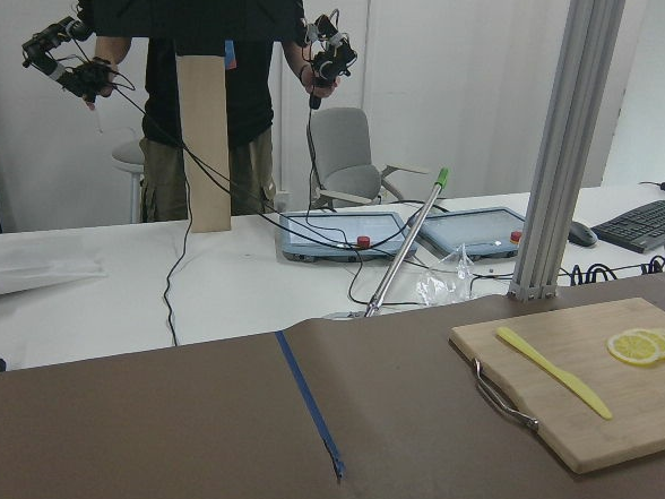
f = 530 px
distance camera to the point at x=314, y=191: 2.094 metres
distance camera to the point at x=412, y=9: 2.434 metres
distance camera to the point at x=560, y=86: 0.659 metres
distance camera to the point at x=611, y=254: 1.268 metres
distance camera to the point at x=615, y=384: 0.604 metres
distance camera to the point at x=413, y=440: 0.533 metres
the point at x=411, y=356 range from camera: 0.659 metres
